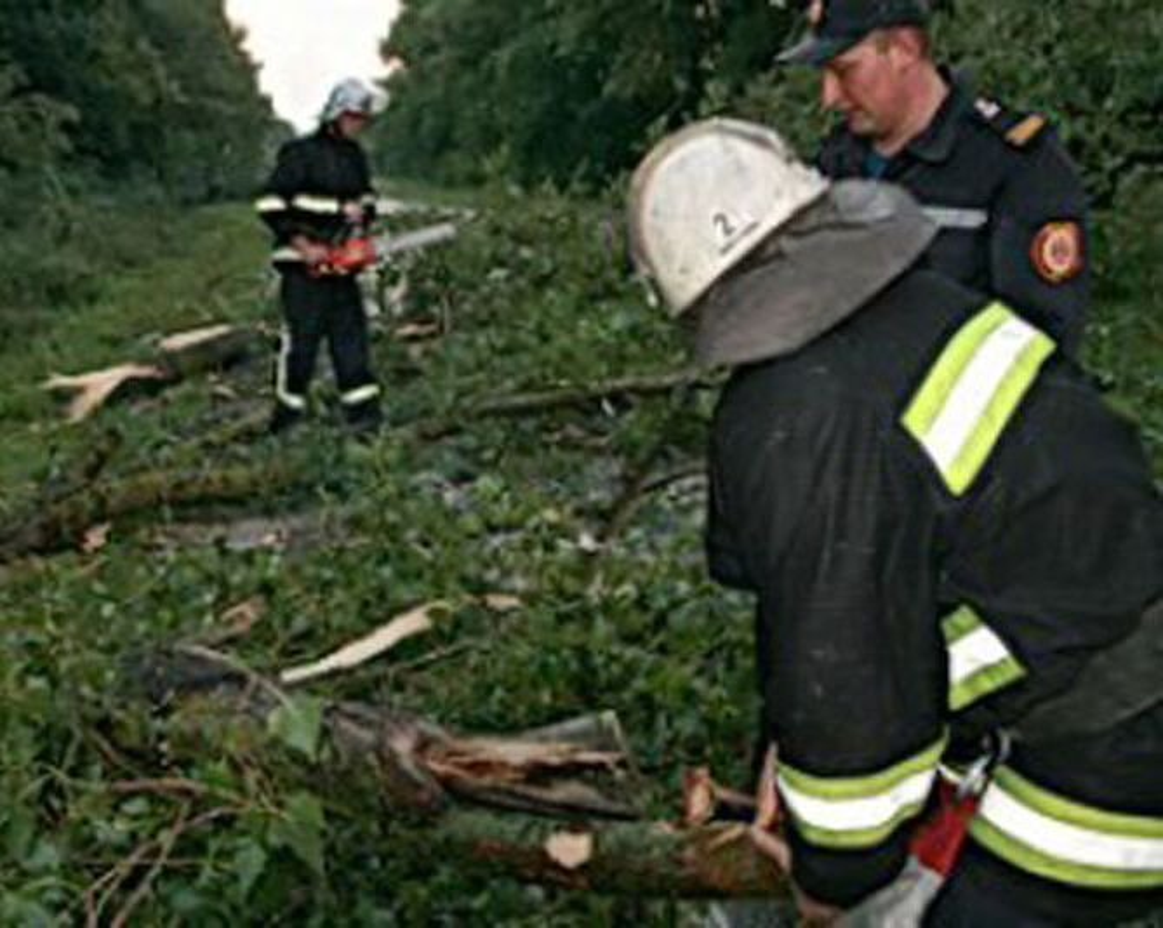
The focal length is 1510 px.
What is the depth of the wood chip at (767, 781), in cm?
233.6
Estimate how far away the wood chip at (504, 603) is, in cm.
450.2
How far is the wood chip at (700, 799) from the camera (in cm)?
262.9
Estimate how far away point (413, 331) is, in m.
10.30
